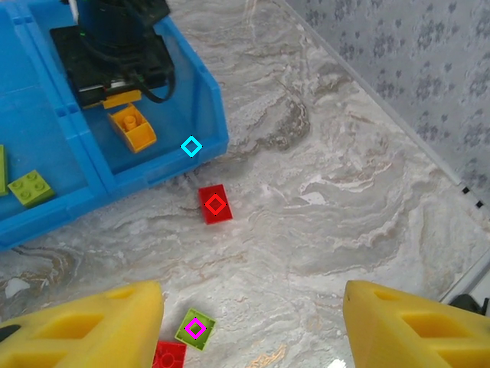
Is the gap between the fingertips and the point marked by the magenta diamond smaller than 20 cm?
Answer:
no
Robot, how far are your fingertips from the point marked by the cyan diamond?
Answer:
28.4 cm
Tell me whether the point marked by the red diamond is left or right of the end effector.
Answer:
left
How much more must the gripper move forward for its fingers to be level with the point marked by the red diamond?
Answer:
25.2 cm
